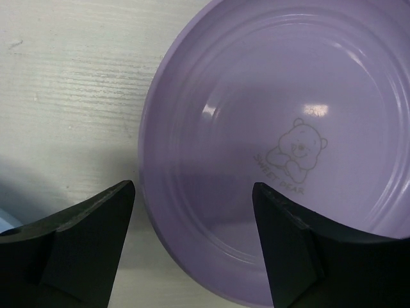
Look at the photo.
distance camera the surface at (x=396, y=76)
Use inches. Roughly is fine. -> That's 6 in.
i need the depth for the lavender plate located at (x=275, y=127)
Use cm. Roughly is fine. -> Roughly 16 cm.
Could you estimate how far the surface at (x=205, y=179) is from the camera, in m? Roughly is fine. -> The depth is 0.16 m.
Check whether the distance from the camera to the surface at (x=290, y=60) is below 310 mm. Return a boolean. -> true
